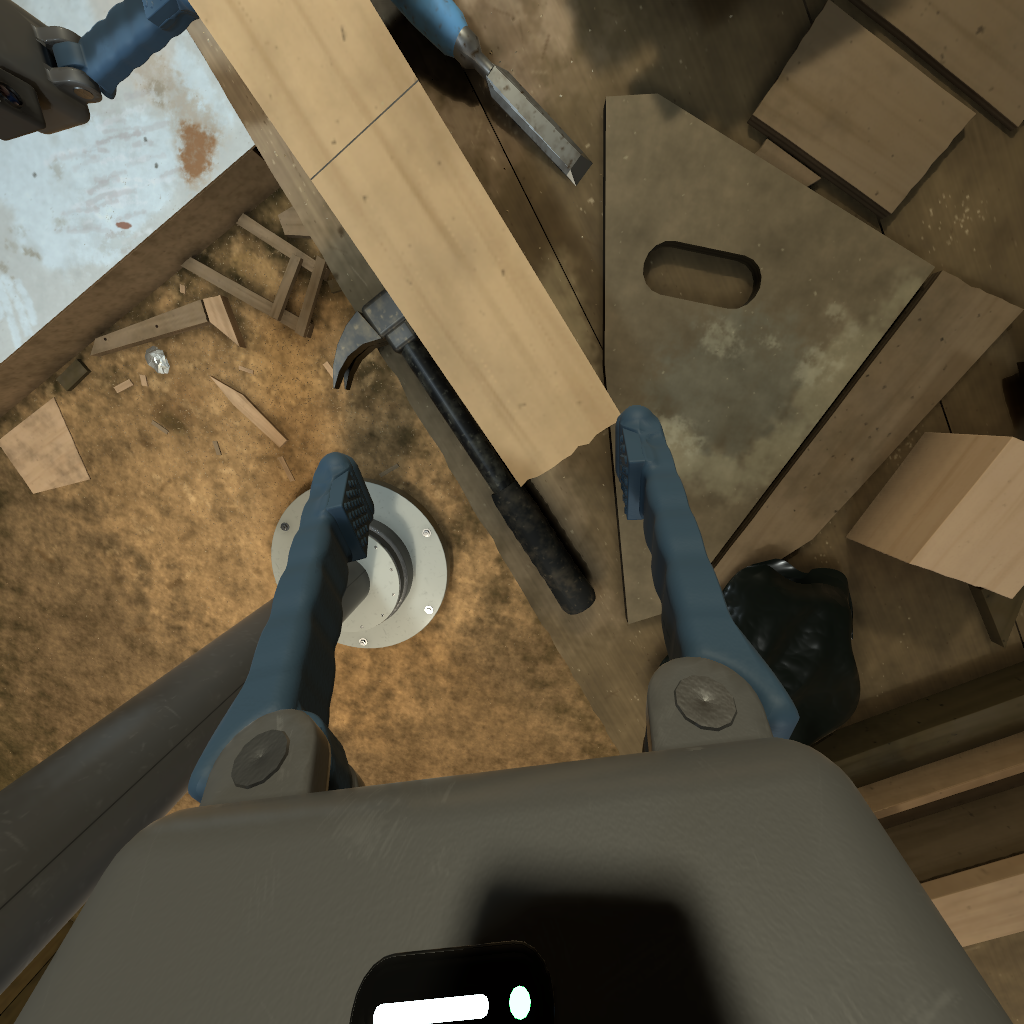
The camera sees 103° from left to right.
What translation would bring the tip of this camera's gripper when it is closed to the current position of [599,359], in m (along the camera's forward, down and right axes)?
(0.169, -0.109, 0.084)

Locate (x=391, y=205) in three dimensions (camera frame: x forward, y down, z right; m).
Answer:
(0.216, -0.164, -0.065)

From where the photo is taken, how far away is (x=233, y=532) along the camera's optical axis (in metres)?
1.258

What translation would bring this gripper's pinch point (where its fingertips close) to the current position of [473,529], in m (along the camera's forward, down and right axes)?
(1.032, 0.073, -0.105)

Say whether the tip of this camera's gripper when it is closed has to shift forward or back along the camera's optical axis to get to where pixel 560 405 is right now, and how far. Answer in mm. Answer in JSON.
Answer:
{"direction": "forward", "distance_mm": 62}

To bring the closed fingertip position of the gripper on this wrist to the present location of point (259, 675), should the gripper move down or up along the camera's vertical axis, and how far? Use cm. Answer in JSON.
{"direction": "down", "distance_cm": 5.7}

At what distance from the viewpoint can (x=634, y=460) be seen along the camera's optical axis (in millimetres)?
135

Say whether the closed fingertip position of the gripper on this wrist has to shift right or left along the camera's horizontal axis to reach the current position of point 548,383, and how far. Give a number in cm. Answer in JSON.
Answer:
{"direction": "right", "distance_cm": 3.1}

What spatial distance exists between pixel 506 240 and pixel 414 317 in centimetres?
6.5

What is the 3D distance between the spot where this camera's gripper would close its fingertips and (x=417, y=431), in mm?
1026

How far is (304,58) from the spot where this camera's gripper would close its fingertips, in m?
0.228

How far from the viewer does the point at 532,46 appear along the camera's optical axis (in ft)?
0.968

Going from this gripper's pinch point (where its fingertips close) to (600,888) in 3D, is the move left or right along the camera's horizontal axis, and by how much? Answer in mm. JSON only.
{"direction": "right", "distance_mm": 19}

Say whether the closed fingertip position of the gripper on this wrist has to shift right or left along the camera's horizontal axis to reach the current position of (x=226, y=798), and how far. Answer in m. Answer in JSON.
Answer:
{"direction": "left", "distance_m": 0.036}

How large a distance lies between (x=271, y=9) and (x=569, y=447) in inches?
10.29

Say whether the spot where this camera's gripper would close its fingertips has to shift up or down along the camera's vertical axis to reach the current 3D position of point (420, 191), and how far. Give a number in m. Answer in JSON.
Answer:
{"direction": "up", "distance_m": 0.149}

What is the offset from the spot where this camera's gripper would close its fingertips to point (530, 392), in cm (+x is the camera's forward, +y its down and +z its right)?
(6.1, -4.9, 2.1)

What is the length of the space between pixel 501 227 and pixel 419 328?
0.225 ft

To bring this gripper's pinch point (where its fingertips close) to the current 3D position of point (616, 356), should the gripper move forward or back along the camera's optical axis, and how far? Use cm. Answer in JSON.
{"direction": "forward", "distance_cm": 15.6}

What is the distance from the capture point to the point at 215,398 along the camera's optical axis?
115.9cm
